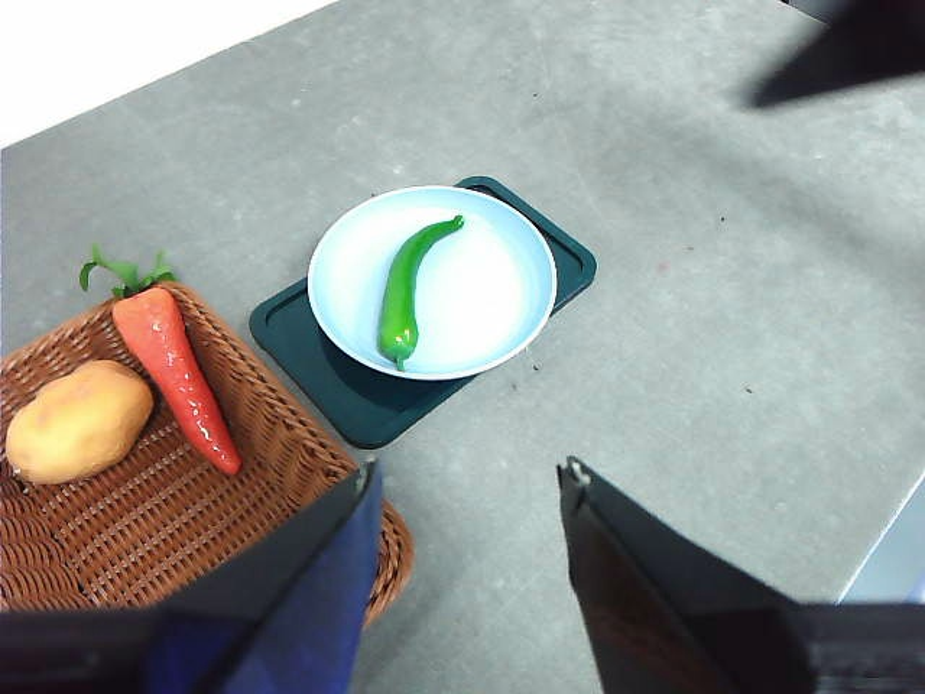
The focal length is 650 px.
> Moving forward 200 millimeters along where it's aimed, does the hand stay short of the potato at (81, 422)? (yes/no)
Yes
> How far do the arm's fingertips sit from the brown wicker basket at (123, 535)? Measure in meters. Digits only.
0.382
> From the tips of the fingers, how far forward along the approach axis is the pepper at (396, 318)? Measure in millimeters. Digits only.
367
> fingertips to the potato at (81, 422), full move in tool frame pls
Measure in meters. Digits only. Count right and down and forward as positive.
-0.243, 0.115, 0.253
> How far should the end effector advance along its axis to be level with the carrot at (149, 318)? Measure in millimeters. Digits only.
308
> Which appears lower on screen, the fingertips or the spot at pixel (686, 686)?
The spot at pixel (686, 686)
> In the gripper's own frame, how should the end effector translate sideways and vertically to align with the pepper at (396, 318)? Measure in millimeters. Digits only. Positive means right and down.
-59, 84
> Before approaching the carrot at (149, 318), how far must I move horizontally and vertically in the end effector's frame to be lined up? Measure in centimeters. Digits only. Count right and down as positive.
-21.8, 6.5
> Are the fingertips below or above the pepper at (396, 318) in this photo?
Below
